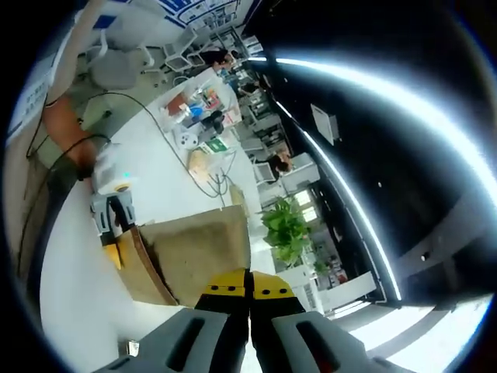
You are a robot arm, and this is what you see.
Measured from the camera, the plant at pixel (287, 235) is 800 mm away.
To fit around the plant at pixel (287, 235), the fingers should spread 224 mm.
